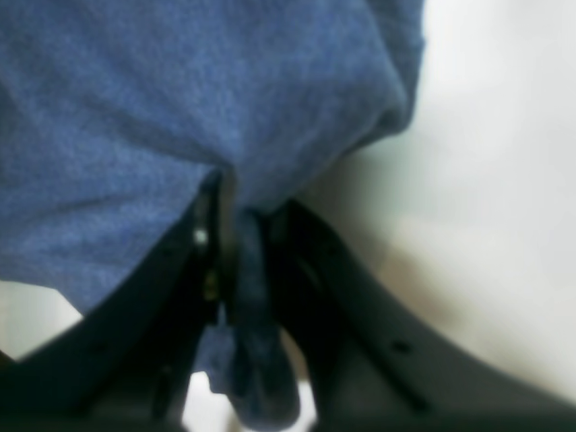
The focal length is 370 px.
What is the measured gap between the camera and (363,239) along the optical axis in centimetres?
11.9

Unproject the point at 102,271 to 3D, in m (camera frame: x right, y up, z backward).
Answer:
(-0.080, -0.024, -0.153)

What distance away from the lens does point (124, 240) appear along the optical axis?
143mm

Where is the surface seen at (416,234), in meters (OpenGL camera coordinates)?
(0.037, -0.005, -0.110)

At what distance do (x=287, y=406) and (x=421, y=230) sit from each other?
0.062 m

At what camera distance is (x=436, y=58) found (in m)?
0.103

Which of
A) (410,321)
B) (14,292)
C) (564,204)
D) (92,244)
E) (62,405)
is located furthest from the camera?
(14,292)

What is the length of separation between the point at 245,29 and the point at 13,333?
0.903ft

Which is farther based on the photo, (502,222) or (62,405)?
(502,222)

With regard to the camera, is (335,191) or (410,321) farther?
(335,191)

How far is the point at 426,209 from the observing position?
0.109 m

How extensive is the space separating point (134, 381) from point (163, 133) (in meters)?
0.097

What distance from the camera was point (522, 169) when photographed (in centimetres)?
9.6

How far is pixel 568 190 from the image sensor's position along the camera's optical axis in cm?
9.3

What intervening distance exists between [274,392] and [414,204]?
0.215 ft

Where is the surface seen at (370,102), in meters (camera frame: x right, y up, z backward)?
(0.021, 0.029, -0.096)

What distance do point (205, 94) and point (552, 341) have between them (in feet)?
0.390

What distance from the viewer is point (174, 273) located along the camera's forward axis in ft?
0.244

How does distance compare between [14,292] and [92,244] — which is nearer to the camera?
[92,244]

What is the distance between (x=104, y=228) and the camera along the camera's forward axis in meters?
0.144

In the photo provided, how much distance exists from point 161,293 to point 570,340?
96 millimetres

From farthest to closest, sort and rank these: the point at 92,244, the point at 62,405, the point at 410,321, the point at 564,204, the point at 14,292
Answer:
the point at 14,292
the point at 92,244
the point at 564,204
the point at 410,321
the point at 62,405

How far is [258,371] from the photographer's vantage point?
9.7cm
